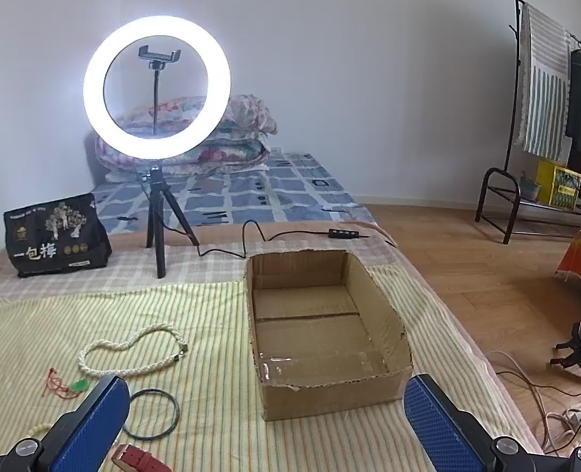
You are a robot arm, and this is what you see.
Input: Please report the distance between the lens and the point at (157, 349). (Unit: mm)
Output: 388 mm.
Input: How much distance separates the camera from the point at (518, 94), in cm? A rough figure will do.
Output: 141 cm.
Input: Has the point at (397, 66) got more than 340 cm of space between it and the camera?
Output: No.
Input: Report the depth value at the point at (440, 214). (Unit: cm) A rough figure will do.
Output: 191 cm.
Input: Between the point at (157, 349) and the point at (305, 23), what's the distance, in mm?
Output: 1730 mm.
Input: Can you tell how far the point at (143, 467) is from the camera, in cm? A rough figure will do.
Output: 20 cm.
